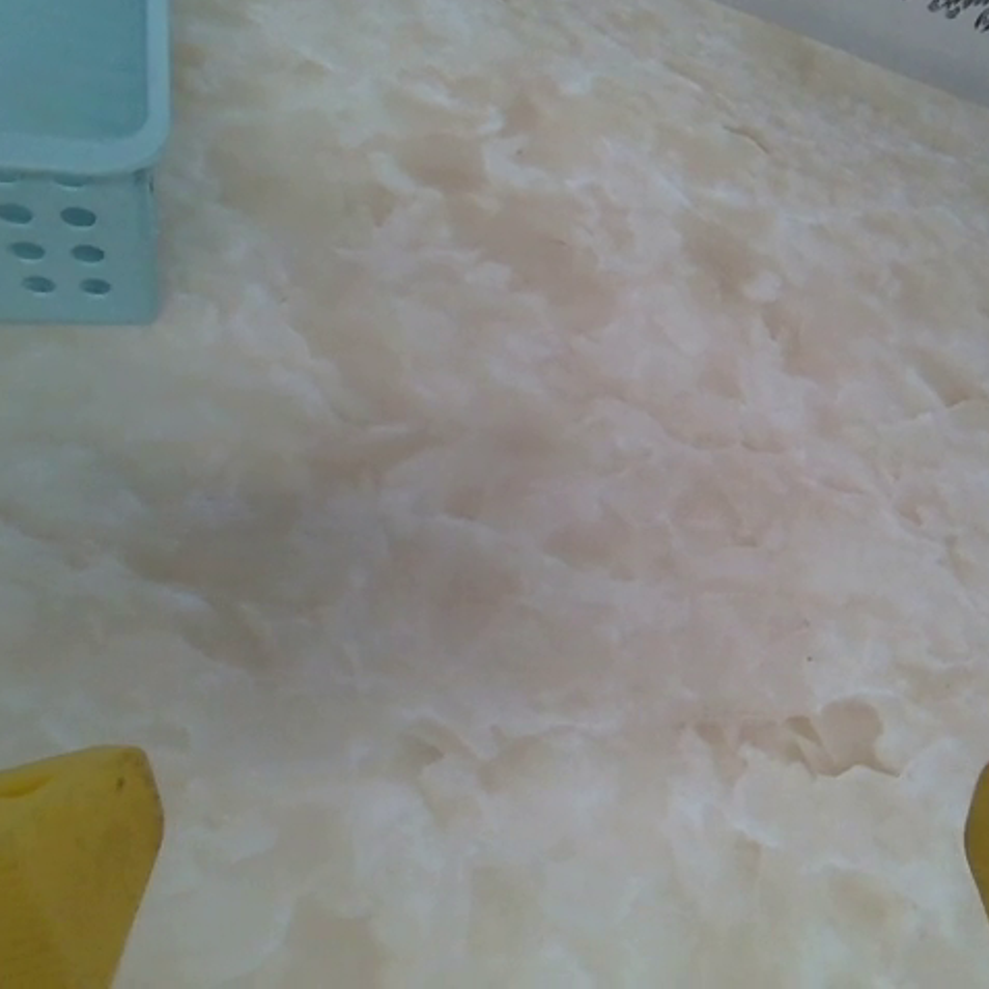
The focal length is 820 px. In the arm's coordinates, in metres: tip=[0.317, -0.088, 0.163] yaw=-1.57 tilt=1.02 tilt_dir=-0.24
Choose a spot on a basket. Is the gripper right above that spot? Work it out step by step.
Basket: at (34, 181)
Spot straight below the gripper: (360, 885)
Offset right in the image ≈ -0.109 m
Offset up in the image ≈ 0.147 m
Image right, in the arm's axes = (cos(yaw), sin(yaw)) = (cos(-1.57), sin(-1.57)) = (0.001, -1.000)
Image up, in the arm's axes = (-sin(yaw), cos(yaw)) = (1.000, 0.001)
Move = offset right * image right + offset up * image up = -0.109 * (0.001, -1.000) + 0.147 * (1.000, 0.001) = (0.147, 0.109) m
Goal = tip + move = (0.317, -0.088) + (0.147, 0.109) = (0.464, 0.021) m
Distance to move = sqrt(0.147^2 + 0.109^2) = 0.183 m
Lined up (within 0.02 m)? 0.183 >= 0.02, so no
